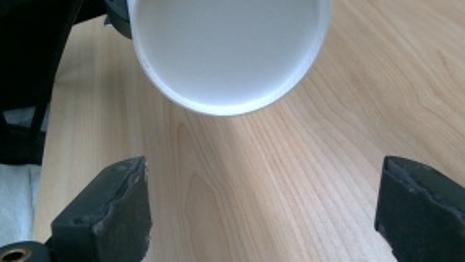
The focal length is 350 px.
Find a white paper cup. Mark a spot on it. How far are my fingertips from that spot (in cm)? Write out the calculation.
Where the fingertips would meet: at (262, 181), depth ≈ 11.2 cm
White paper cup: at (230, 21), depth ≈ 10.2 cm
Forward = object depth − fingertip depth = 10.2 − 11.2 = -1.0 cm
Right of the fingertips ≈ -1.0 cm
Down from the fingertips ≈ -4.7 cm
Straight-line distance = √(forward² + right² + down²) = √((-1.0)² + (-1.0)² + (-4.7)²) = 4.9 cm
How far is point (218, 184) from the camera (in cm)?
25.3
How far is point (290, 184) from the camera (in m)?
0.241
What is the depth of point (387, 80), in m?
0.287
